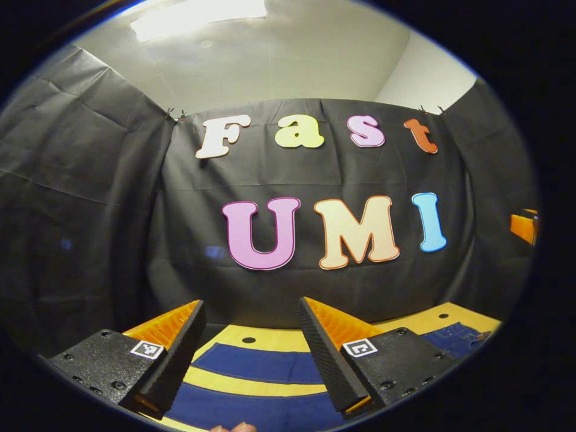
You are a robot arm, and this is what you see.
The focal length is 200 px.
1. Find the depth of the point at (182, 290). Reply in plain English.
The point at (182, 290) has a depth from the camera of 652 millimeters.
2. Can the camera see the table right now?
Yes.
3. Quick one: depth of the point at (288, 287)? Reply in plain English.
Measured from the camera, the point at (288, 287) is 663 millimeters away.
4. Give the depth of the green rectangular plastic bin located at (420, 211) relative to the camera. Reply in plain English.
This photo doesn't show any green rectangular plastic bin.
